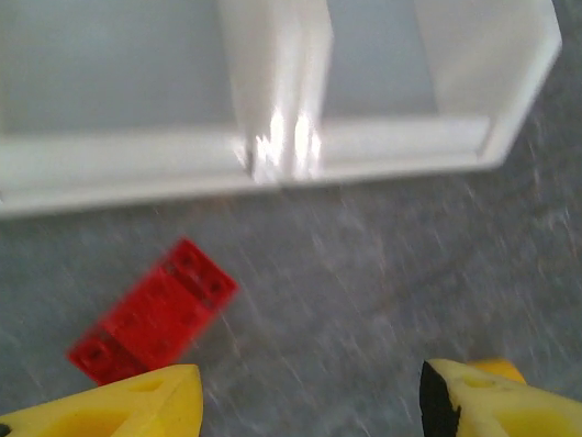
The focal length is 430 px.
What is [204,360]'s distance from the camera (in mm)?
193

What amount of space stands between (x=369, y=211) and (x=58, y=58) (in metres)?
0.165

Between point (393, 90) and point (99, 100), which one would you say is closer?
point (99, 100)

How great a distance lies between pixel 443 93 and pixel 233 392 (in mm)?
197

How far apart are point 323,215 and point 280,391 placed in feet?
0.288

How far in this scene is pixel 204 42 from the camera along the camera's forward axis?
0.716 ft

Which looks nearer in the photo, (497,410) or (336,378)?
(497,410)

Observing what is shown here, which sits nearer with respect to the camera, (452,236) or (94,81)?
(94,81)

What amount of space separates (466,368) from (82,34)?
21.1cm

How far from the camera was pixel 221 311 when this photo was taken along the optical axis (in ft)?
0.654

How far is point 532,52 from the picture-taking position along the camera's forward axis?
0.631 feet

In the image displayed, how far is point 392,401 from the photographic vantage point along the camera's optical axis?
0.702ft

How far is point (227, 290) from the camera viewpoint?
18.4 centimetres

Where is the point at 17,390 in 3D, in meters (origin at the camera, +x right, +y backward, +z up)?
(-0.109, -0.172, -0.068)

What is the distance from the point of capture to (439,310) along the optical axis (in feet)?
0.758

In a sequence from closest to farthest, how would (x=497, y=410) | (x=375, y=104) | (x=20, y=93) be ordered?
(x=497, y=410)
(x=20, y=93)
(x=375, y=104)

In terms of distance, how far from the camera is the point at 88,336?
0.165m

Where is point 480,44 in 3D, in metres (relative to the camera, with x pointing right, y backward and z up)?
(0.098, -0.219, 0.090)

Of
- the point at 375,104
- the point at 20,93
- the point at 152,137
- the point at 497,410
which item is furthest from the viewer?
the point at 375,104

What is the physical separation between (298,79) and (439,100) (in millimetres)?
128

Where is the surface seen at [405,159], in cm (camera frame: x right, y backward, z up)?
(5.5, -20.4, 2.8)

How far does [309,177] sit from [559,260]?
0.179m

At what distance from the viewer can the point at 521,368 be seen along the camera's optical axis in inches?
9.39
